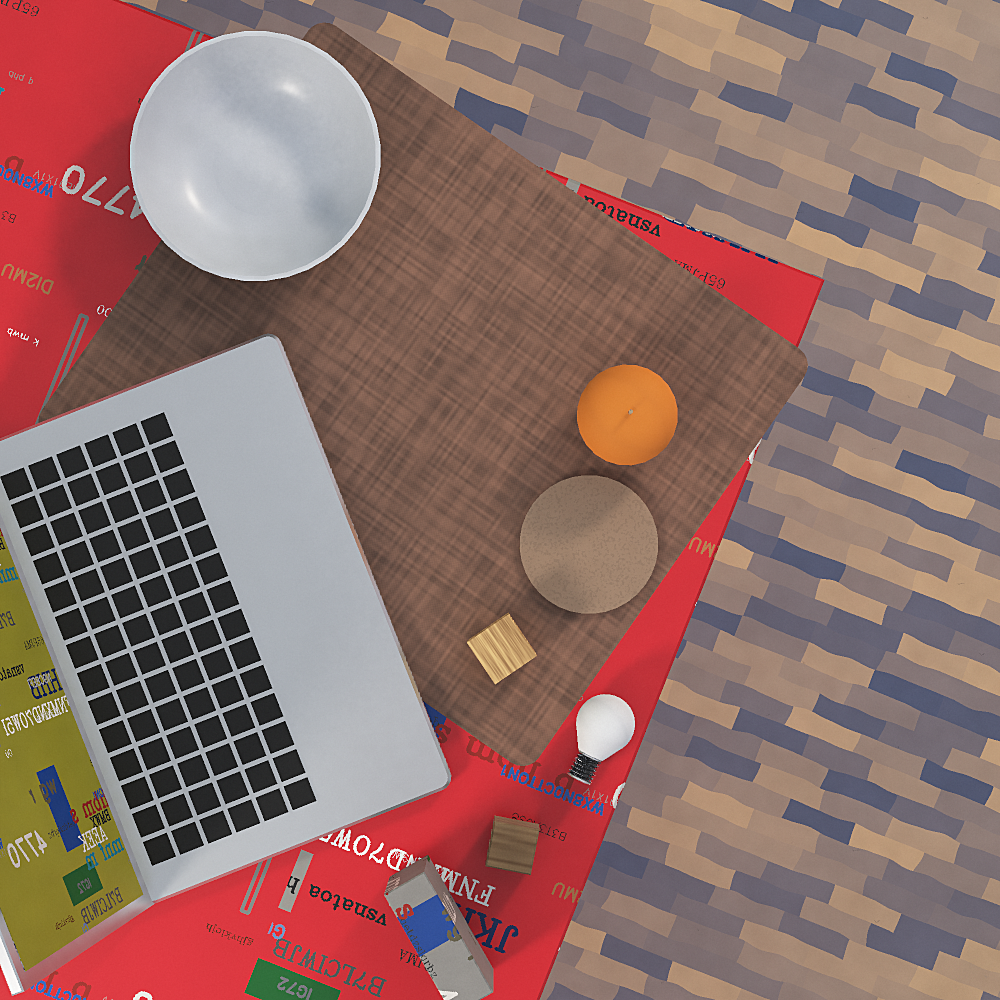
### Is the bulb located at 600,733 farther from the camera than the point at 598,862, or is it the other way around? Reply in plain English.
Of the bulb located at 600,733 and the point at 598,862, the more remote from the camera is the point at 598,862.

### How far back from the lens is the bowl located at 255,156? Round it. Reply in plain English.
The bowl located at 255,156 is at a depth of 5 feet.

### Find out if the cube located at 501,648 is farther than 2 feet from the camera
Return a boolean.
True

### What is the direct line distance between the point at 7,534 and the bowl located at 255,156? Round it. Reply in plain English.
A straight line from the point at 7,534 to the bowl located at 255,156 would be 1 foot long.

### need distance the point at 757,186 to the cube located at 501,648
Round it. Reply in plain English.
As the crow flies, the point at 757,186 to the cube located at 501,648 is 3 feet.

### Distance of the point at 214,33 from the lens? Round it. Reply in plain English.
Along the camera's viewing axis, the point at 214,33 is 7 feet out.

